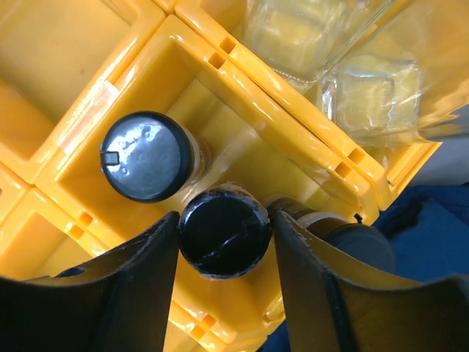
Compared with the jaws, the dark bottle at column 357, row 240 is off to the right.
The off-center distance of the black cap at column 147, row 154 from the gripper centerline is thirty-three millimetres left.
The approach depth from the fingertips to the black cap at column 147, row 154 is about six millimetres.
